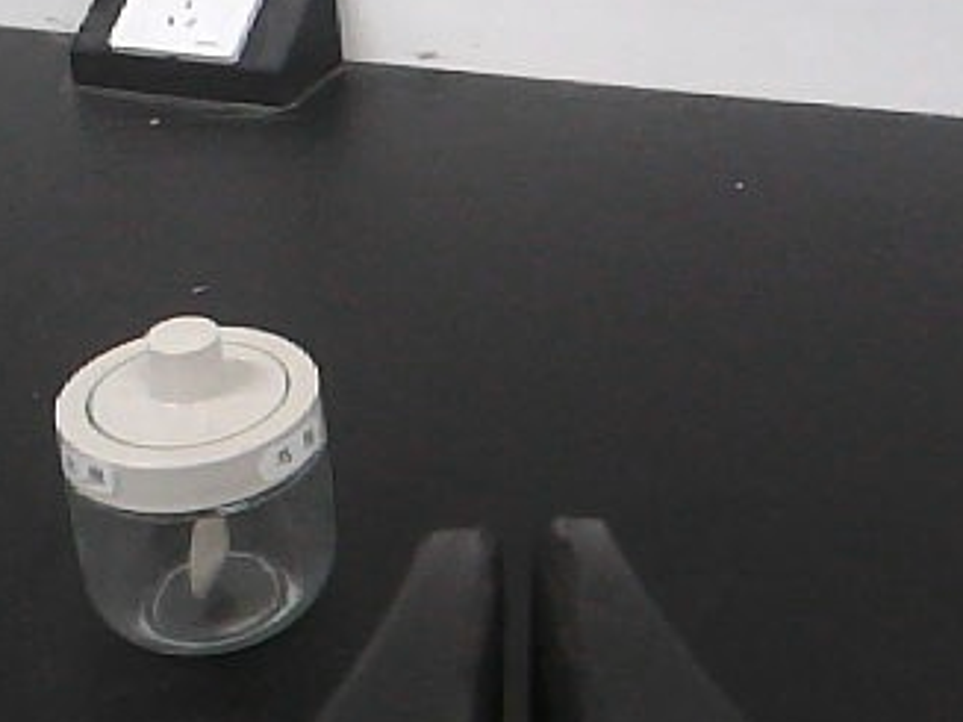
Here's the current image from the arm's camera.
Prompt: Give your best guess for how wide the bottle @ [192, 431] is.
Response: Approx. 77 mm.

Prompt: What distance is the bottle @ [192, 431] from the camera at?
Response: Approx. 434 mm.

